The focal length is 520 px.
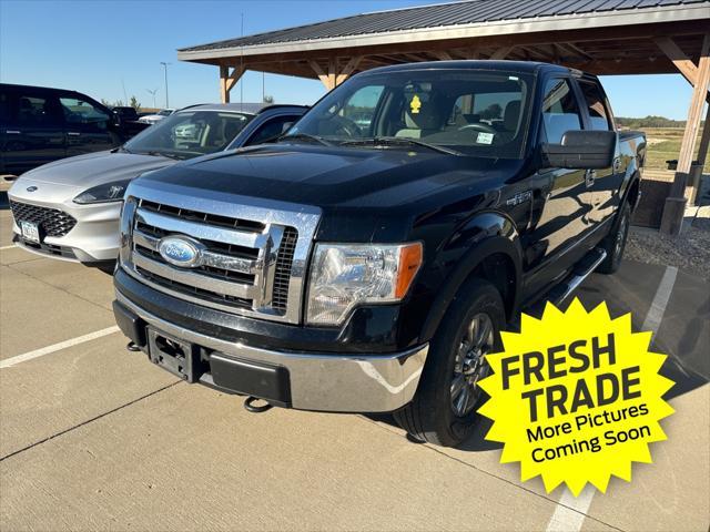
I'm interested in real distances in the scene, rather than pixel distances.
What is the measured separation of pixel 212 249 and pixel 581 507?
1932 millimetres

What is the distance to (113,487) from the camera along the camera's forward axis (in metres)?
2.28

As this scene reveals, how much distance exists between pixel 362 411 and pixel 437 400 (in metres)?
0.36

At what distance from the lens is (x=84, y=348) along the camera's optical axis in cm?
355

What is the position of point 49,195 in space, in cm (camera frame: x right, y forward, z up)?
(-259, 442, 60)

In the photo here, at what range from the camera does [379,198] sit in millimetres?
2039

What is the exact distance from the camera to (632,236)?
7.57 metres

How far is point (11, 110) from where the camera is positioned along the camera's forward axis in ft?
29.1

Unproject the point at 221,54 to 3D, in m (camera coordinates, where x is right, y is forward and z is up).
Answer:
(-3.17, 12.36, 5.01)

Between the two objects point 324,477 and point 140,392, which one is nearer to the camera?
point 324,477

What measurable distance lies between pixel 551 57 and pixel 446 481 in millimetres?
11453

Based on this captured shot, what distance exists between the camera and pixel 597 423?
8.39 feet

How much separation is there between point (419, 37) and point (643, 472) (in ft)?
27.6

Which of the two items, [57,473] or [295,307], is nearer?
[295,307]

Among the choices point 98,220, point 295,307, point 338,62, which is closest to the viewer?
point 295,307

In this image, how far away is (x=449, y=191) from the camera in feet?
7.25

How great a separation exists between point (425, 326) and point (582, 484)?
3.82 ft

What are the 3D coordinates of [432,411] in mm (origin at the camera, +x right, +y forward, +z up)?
(331, 2238, -627)

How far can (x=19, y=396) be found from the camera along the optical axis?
9.71ft

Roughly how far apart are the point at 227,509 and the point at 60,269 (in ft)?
13.3

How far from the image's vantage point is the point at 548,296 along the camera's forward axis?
11.5 feet

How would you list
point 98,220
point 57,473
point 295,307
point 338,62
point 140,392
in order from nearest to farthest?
point 295,307
point 57,473
point 140,392
point 98,220
point 338,62

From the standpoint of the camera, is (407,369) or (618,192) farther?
(618,192)
